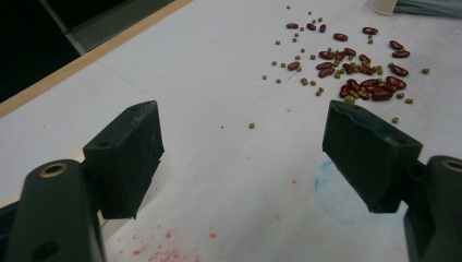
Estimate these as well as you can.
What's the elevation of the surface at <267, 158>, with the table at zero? 0 millimetres
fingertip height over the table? 84 millimetres
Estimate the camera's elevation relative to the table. 162 millimetres
